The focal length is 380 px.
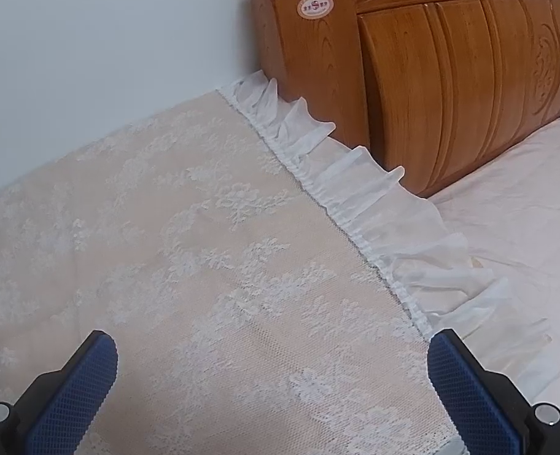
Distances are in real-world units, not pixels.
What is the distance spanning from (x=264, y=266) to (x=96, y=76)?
0.391 meters

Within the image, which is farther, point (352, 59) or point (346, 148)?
point (352, 59)

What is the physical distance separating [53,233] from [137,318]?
194mm

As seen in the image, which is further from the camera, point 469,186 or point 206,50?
point 469,186

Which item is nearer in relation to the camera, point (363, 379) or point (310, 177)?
point (363, 379)

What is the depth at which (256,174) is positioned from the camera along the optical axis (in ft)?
1.492

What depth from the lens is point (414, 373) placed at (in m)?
0.277

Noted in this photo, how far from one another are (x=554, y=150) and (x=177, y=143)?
1037 millimetres

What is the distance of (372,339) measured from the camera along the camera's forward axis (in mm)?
302

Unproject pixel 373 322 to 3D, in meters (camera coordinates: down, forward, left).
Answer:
(0.082, 0.313, -0.080)

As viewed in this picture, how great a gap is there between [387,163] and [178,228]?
40.5 cm

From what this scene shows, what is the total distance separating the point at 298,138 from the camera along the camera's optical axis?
0.482m

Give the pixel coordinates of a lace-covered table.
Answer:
[174,290]

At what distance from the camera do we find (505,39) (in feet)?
2.132

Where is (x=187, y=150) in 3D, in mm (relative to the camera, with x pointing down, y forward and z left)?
(-106, 503, 126)

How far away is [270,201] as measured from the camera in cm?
42.1

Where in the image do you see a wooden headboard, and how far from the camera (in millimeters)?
(456, 50), 602 millimeters

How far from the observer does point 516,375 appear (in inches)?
10.12

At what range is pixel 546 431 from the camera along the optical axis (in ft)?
0.176
